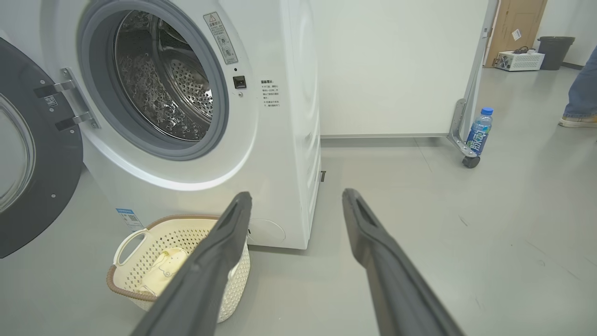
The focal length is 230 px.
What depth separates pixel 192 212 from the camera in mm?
613

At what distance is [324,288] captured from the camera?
0.546m

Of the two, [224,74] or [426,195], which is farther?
[426,195]

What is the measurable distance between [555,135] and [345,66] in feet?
3.520

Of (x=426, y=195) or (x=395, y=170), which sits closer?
(x=426, y=195)

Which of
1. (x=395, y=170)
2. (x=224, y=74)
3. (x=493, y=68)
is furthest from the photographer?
(x=493, y=68)

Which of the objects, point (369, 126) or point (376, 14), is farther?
point (369, 126)

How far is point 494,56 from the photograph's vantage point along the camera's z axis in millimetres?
2264

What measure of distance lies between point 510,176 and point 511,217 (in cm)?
24.7

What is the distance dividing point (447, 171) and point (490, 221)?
0.276 meters

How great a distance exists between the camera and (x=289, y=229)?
576 mm

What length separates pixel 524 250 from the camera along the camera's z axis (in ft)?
1.868

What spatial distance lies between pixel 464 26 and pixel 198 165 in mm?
1006

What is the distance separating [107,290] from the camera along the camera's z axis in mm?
592

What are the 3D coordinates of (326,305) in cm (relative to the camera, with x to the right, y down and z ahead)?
(6.5, 31.1, 51.0)

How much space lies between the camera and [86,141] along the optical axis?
0.545m

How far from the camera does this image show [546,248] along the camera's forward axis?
568 millimetres

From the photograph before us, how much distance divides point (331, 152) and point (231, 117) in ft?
2.375

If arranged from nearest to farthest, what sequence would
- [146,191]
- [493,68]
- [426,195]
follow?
[146,191]
[426,195]
[493,68]

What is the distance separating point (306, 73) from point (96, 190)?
3.588 ft

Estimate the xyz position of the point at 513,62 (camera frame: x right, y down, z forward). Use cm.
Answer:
(204.9, -97.9, 211.1)

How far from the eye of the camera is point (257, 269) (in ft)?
1.985

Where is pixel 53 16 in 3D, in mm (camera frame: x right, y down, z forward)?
(-451, -277, 400)
